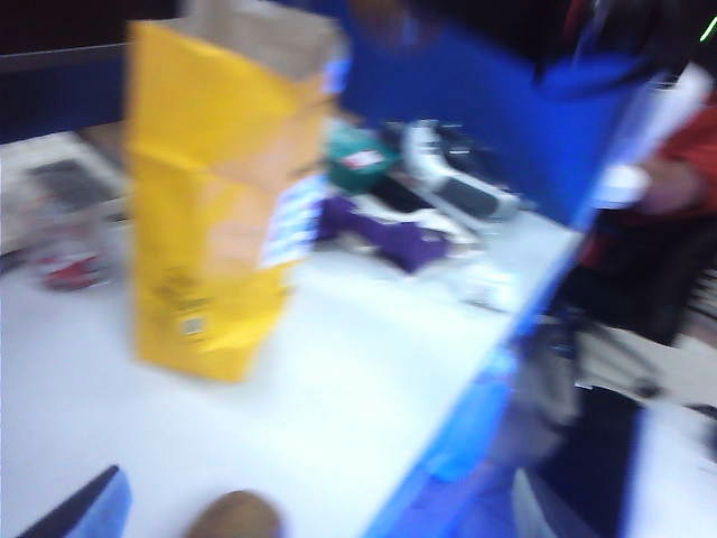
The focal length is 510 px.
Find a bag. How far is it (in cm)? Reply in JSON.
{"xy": [230, 109], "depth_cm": 29.8}
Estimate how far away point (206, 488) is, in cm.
36.3
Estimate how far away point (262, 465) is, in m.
0.385
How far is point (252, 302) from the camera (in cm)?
40.8
